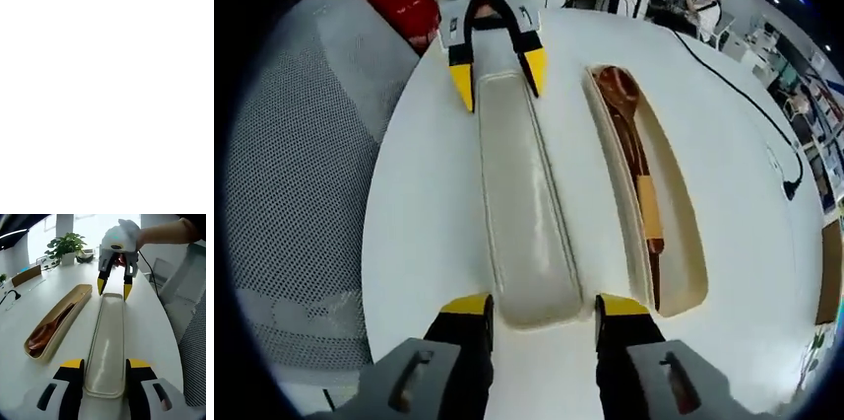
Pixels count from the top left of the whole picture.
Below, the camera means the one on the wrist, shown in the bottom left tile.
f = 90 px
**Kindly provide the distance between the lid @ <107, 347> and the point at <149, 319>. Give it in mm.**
Estimated: 117 mm.

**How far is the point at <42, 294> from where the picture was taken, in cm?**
Close to 28.6 cm.

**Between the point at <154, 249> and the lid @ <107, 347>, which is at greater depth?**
The farther one is the point at <154, 249>.

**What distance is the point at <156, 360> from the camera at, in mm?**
114 mm from the camera.

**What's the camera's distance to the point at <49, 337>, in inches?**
Maybe 5.1 in.

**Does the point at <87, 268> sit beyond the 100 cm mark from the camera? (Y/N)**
N

